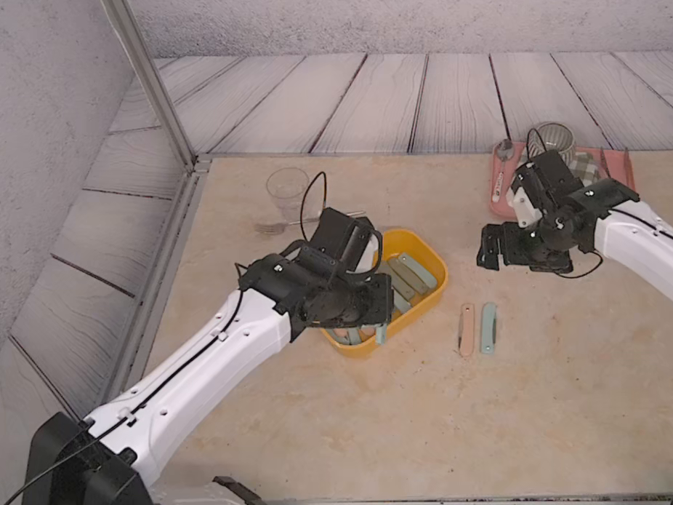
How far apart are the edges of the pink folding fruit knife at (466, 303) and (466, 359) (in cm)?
9.7
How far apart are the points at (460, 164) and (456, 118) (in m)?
0.104
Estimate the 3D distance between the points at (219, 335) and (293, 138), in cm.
80.1
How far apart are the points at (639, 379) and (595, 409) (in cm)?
9.6
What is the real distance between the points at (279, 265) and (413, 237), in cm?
45.8
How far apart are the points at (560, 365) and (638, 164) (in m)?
0.528
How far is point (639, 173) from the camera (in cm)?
120.0
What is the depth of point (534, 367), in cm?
91.8
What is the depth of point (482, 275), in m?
1.034
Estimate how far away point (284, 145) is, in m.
1.259
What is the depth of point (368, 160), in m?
1.238
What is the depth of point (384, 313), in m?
0.696
